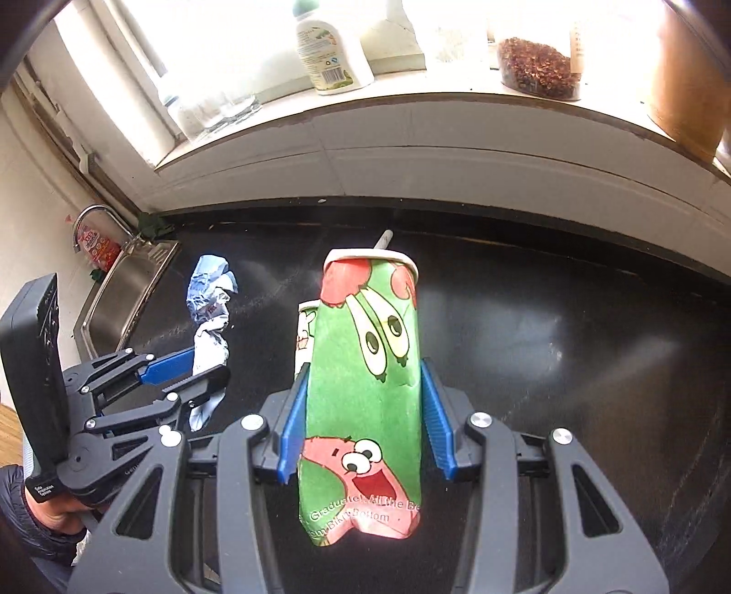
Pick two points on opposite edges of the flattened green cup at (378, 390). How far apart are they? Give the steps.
True size: about 4.3 cm
Endpoints: (307, 392), (421, 389)
Apparent size = sqrt((421 - 307)^2 + (392 - 389)^2) = 114 px
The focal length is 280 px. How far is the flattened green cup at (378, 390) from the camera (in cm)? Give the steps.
Distance = focal length * true size / apparent size = 280 * 4.3 / 114 = 10.6 cm
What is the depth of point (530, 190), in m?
0.234
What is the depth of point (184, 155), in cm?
36.4
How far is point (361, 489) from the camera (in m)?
0.084
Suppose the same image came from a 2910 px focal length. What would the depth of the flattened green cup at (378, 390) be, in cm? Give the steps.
Distance = focal length * true size / apparent size = 2910 * 4.3 / 114 = 109.8 cm
